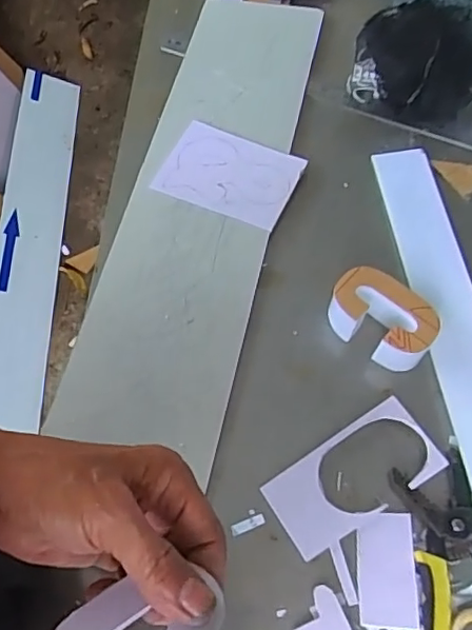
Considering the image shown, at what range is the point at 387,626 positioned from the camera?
0.42 metres

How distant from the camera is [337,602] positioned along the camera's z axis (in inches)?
16.73

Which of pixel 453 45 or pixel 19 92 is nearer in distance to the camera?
pixel 453 45

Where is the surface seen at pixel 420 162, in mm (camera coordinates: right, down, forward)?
(176, -146, 583)

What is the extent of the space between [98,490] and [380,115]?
0.50 m

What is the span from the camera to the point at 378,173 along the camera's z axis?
581 millimetres

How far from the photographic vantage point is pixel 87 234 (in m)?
1.44

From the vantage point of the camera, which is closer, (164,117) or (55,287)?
(164,117)

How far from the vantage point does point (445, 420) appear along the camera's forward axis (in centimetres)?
48.9

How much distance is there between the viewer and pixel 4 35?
1639 millimetres

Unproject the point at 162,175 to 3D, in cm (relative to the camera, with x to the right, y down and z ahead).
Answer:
(-7.1, -13.5, 57.2)

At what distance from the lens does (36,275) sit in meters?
1.38

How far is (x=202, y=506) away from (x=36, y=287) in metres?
1.17

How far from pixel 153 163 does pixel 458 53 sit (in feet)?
1.06

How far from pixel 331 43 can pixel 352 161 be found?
0.17 meters

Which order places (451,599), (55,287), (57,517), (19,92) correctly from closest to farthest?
(57,517) < (451,599) < (55,287) < (19,92)

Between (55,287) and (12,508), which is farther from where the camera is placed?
(55,287)

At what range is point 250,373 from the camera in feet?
1.64

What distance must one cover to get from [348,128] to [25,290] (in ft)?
3.15

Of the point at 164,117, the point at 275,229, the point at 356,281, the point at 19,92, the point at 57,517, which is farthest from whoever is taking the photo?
the point at 19,92

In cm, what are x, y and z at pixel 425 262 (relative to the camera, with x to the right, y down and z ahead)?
(16.6, -4.6, 54.0)

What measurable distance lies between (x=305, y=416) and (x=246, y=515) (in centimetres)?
8.9

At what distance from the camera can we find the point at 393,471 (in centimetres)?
46.1
